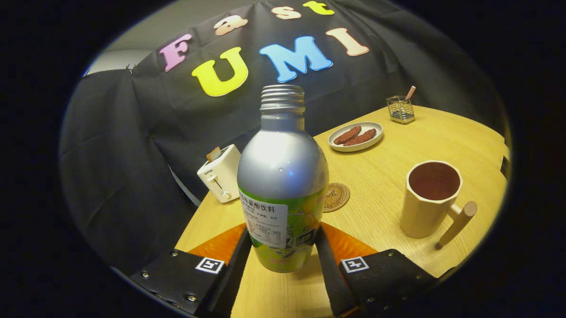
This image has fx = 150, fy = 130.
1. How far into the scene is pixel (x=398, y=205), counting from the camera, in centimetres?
22.2
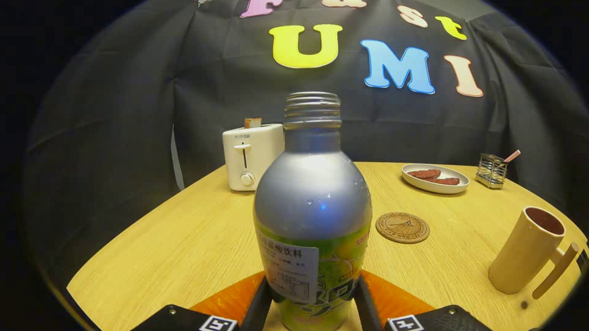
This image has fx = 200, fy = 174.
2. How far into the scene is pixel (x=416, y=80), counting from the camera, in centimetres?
66.4
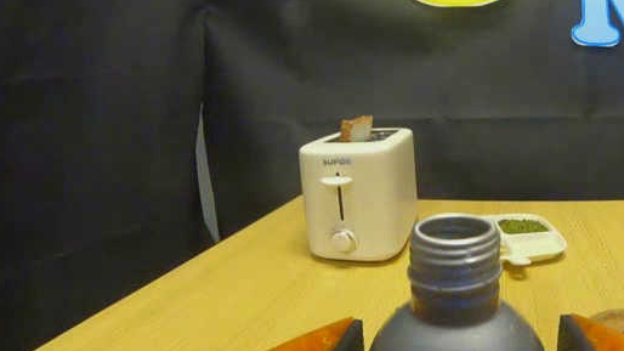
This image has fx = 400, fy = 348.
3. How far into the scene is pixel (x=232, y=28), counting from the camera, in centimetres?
87.5
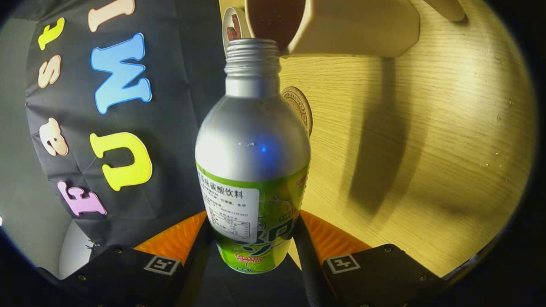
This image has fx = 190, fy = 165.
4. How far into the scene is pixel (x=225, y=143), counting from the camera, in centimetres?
8.2
